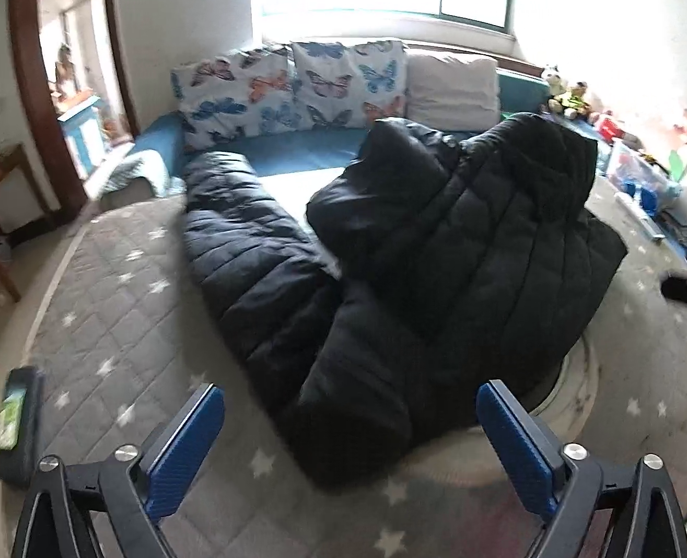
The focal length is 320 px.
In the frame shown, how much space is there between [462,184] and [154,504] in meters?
0.309

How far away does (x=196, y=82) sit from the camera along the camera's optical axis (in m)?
1.494

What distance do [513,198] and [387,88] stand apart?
173.9 cm

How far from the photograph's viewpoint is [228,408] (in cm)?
28.5

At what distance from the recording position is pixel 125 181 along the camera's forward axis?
1.145m

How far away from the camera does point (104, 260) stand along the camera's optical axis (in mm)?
463

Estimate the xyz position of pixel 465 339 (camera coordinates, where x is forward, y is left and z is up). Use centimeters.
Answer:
(22.9, -9.4, -4.6)

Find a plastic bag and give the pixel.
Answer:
(638, 170)

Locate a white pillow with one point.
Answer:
[455,86]

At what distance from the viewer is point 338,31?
2125 millimetres

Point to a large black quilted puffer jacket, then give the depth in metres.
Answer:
(403, 264), 0.244 metres

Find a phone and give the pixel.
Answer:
(19, 420)

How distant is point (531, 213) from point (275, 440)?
35.0 cm

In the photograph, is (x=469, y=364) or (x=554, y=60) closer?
(x=469, y=364)

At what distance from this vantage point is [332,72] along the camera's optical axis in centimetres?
157.4

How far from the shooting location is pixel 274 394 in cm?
25.1

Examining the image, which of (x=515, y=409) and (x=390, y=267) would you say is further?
(x=390, y=267)

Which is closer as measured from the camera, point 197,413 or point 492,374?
point 197,413

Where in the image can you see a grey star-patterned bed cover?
(141, 305)

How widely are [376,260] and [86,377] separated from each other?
394mm

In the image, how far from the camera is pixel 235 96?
1.593 m

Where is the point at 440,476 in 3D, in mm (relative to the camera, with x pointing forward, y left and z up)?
(229, -84, -171)
